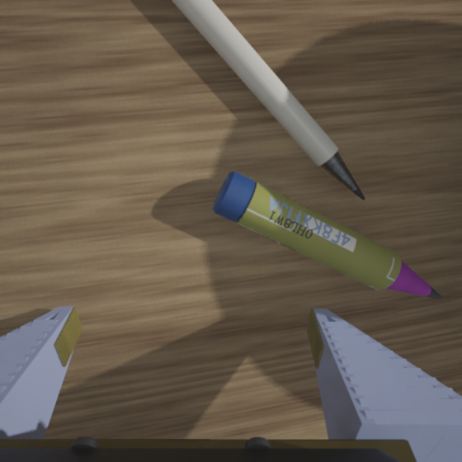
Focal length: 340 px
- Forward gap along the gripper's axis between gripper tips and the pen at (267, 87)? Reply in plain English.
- Moving straight along its axis, the tool tip reaches the level of the pen at (267, 87) after 3.8 cm.
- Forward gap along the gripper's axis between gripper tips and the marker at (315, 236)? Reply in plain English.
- Moving straight along its axis, the tool tip reaches the level of the marker at (315, 236) after 1.2 cm.
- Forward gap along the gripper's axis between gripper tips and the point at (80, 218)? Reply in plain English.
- Moving straight along its axis, the tool tip reaches the level of the point at (80, 218) after 1.9 cm.
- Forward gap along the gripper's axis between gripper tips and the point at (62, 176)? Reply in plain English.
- Moving straight along its axis, the tool tip reaches the level of the point at (62, 176) after 2.5 cm.
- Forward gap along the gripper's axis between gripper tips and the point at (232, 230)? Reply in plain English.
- Moving straight along its axis, the tool tip reaches the level of the point at (232, 230) after 2.3 cm.
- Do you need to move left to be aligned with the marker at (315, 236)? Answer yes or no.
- No
